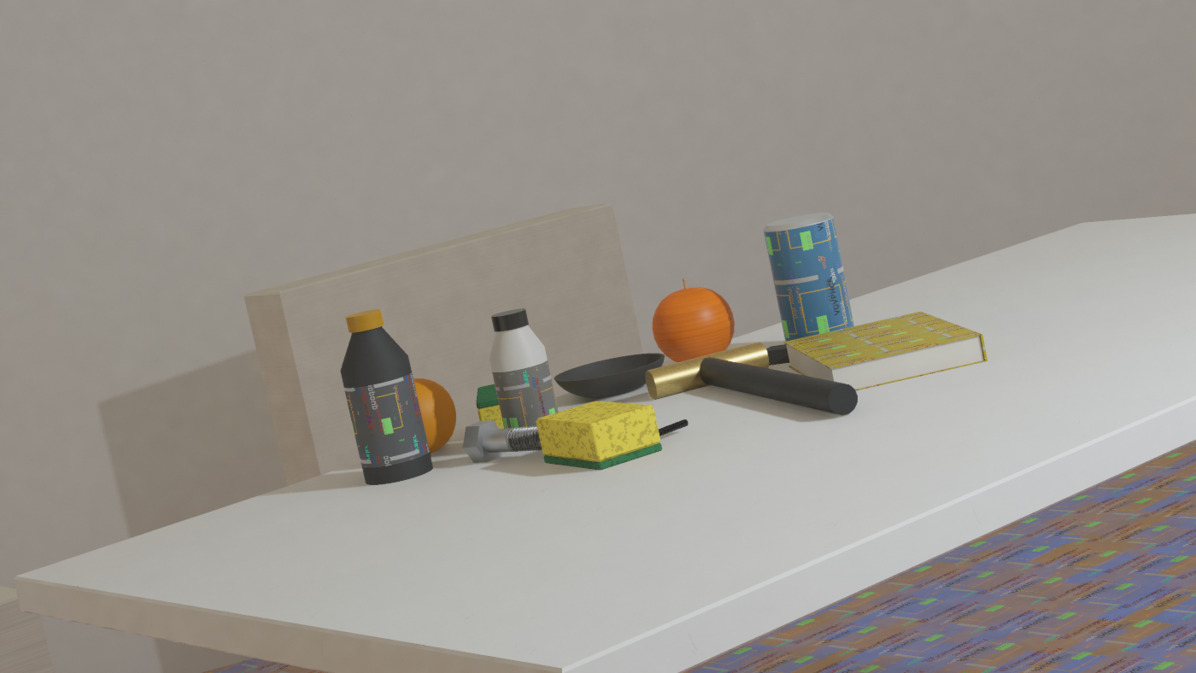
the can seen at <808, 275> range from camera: 1.97 m
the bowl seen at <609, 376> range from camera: 1.94 m
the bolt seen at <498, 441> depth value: 1.76 m
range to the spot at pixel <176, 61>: 4.44 m
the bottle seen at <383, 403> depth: 1.76 m
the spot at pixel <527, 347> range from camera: 1.79 m
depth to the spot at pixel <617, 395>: 1.97 m
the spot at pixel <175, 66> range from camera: 4.44 m
